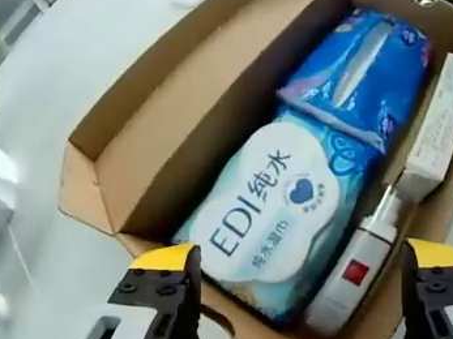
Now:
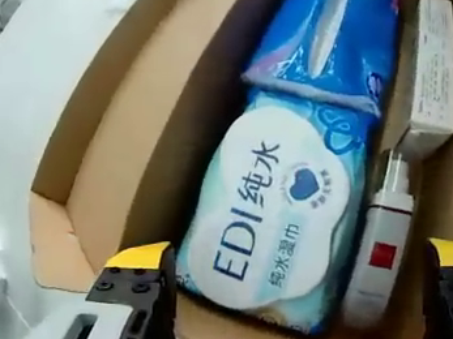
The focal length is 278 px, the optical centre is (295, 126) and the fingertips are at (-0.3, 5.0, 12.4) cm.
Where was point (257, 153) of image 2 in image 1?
[272, 157]
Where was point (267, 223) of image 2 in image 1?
[263, 215]
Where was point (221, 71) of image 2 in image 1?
[261, 82]
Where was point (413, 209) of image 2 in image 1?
[394, 241]
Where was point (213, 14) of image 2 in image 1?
[266, 32]
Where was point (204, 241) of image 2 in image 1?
[208, 217]
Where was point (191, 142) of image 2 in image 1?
[222, 134]
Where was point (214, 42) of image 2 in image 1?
[259, 59]
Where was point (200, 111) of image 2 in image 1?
[237, 111]
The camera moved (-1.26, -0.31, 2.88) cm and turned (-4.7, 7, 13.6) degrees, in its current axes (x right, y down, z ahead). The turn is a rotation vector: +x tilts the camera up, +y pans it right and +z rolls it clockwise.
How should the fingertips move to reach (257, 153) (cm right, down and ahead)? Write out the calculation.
In image 1: (272, 157)
Lens distortion: small
Without the rotation = (272, 157) rotated by (4.7, -7, -13.6) degrees = (243, 143)
Disparity in x = 243 - 257 = -14 px
Pixels from centre = 243 - 295 = -52 px
Depth = (focal length * move right - pixels from centre * move ahead) / disparity = (278 * (-1.26) - (-52) * 2.88) / (-14) = (-350.28 - (-149.76)) / (-14) = -200.52 / (-14) = 14.3 cm
Right of the camera = (x - centre x) * depth / focal length = (257 - 295) * 14.3 / 278 = -2.0 cm
Down from the camera = (y - centre y) * depth / focal length = (153 - 126) * 14.3 / 278 = 1.4 cm
Offset = (right, down, depth) - fingertips = (-2.0, 1.4, 14.3) - (-0.3, 5.0, 12.4) = (-1.7, -3.6, 1.9) cm
Between the fingers? no
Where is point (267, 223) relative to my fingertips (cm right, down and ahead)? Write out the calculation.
In image 1: (263, 215)
Lens distortion: small
Without the rotation = (263, 215) rotated by (4.7, -7, -13.6) degrees = (249, 201)
Disparity in y = 201 - 223 = -22 px
Pixels from centre = 201 - 126 = 75 px
Depth = (focal length * move down - pixels from centre * move ahead) / disparity = (278 * (-0.31) - 75 * 2.88) / (-22) = (-86.18 - 216) / (-22) = -302.18 / (-22) = 13.7 cm
Right of the camera ~ -1.5 cm
Down from the camera ~ 5.1 cm
Offset = (right, down, depth) - fingertips = (-1.5, 5.1, 13.7) - (-0.3, 5.0, 12.4) = (-1.2, 0.1, 1.3) cm
Between the fingers? maybe
